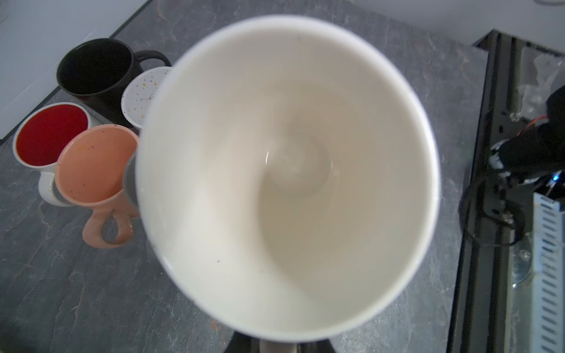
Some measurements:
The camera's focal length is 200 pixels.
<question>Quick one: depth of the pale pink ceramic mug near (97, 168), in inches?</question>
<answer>Its depth is about 9.7 in.</answer>
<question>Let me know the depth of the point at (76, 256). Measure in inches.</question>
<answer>I'd say 10.5 in.</answer>
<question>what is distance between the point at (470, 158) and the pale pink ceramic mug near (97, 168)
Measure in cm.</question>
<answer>approx 55.9 cm</answer>
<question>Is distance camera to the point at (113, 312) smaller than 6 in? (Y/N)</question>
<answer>N</answer>
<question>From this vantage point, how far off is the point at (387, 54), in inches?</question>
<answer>Roughly 16.1 in.</answer>
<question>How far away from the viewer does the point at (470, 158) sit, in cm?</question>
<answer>I'd estimate 33.5 cm.</answer>
